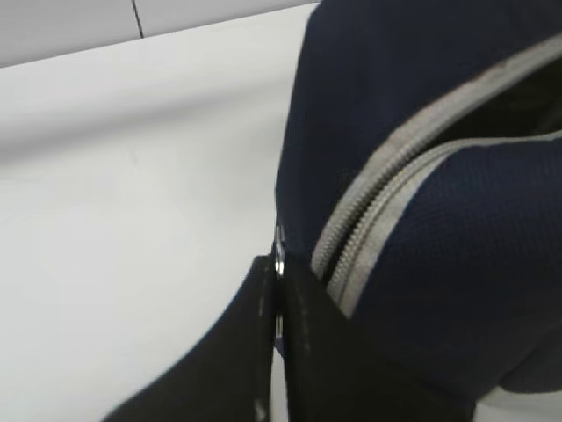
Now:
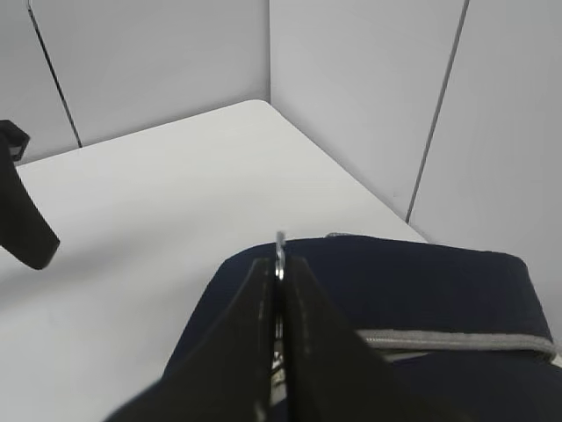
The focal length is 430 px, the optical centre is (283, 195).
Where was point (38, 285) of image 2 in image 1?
[111, 139]
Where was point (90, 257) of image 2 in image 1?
[163, 119]
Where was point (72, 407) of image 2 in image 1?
[163, 230]
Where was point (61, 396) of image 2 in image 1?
[150, 221]
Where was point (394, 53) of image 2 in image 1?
out of view
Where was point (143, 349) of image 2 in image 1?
[234, 185]
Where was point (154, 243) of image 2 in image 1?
[230, 110]
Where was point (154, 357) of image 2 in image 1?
[248, 191]
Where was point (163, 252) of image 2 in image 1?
[241, 116]
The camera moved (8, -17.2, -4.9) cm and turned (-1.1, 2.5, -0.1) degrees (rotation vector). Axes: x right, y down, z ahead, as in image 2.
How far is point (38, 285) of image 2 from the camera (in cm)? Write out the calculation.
Same point in image 1: (111, 139)
Lens distortion: small
With the camera's turn undone = (111, 139) rotated by (1.1, -2.5, 0.1) degrees = (88, 129)
Shift in y = 129 - 285 = -156 px
Pixels from centre = 129 - 195 = -66 px
Depth = (focal length × move down - pixels from centre × move ahead) / shift = (430 × (-17.2) - (-66) × (-4.9)) / (-156) = (-7396 - 323.4) / (-156) = -7719.4 / (-156) = 49.5 cm
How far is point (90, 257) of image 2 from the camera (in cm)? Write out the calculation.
Same point in image 1: (163, 119)
Lens distortion: small
With the camera's turn undone = (163, 119) rotated by (1.1, -2.5, 0.1) degrees = (142, 109)
Shift in y = 109 - 257 = -148 px
Pixels from centre = 109 - 195 = -86 px
Depth = (focal length × move down - pixels from centre × move ahead) / shift = (430 × (-17.2) - (-86) × (-4.9)) / (-148) = (-7396 - 421.4) / (-148) = -7817.4 / (-148) = 52.8 cm
